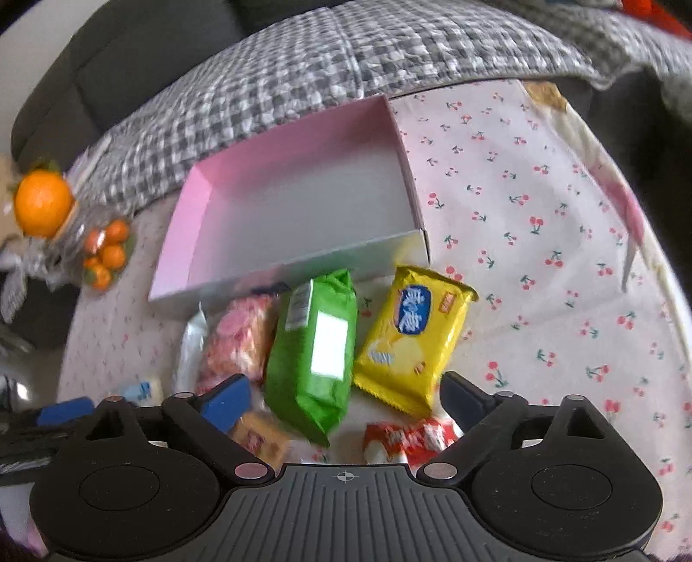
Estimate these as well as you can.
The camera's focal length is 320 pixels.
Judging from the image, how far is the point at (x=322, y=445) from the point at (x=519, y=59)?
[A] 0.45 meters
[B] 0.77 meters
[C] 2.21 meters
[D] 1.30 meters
A
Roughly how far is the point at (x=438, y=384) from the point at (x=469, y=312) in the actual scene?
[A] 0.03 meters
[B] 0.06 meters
B
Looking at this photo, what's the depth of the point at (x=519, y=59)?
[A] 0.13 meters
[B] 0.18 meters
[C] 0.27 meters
C
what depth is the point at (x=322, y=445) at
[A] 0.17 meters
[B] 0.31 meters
A
